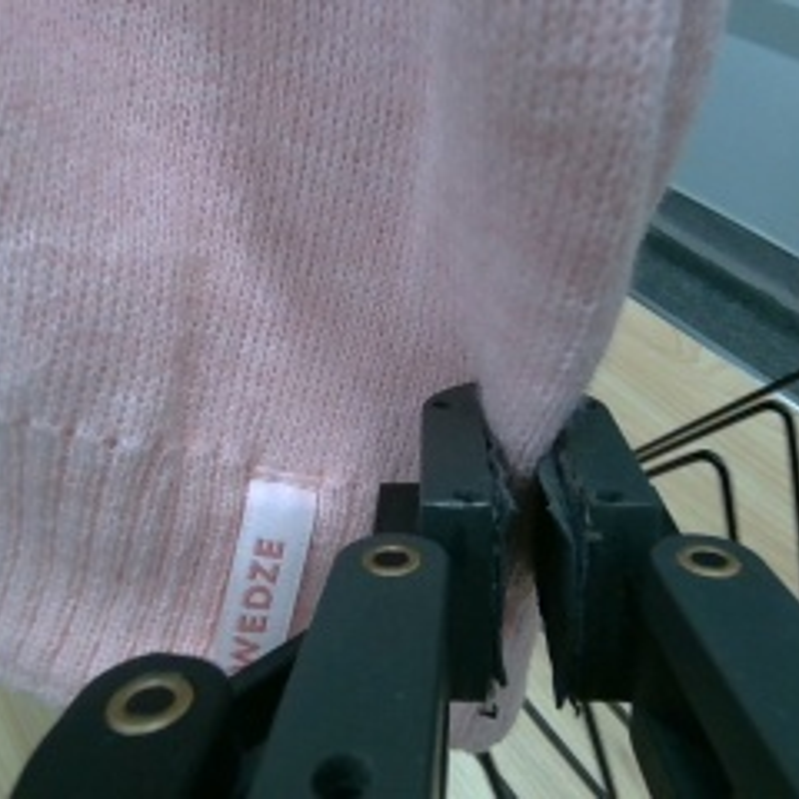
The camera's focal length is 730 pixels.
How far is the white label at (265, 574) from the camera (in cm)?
13.8
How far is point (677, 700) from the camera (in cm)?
6.7
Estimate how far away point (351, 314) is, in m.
0.125
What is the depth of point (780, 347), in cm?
132.8
